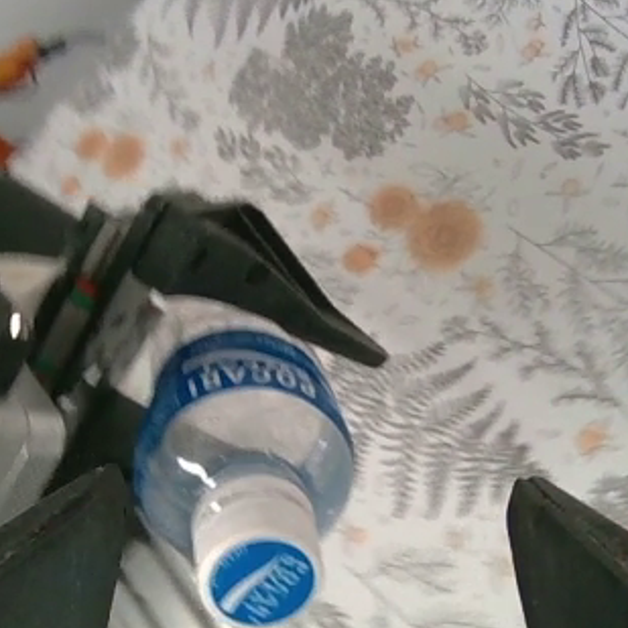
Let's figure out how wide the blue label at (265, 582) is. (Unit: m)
The span of the blue label at (265, 582) from edge to edge is 0.025 meters.
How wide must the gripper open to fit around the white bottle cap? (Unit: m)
The white bottle cap is roughly 0.028 meters across.
